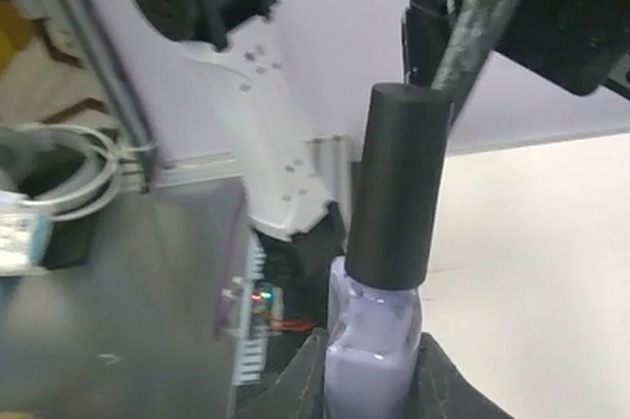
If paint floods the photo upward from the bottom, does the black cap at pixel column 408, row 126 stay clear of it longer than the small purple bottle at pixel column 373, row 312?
Yes
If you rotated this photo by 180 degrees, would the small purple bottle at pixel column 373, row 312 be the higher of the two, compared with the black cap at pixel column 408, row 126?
Yes
